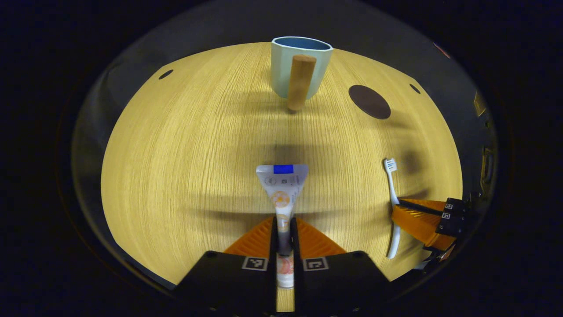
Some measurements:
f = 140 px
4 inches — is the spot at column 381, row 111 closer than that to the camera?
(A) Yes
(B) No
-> B
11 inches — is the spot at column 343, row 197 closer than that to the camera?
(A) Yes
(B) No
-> A
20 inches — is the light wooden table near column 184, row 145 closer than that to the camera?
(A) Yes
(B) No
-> A
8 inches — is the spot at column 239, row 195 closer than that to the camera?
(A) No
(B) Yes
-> B
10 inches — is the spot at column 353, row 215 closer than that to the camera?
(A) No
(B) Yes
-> B
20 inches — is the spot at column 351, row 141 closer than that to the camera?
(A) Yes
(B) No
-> A
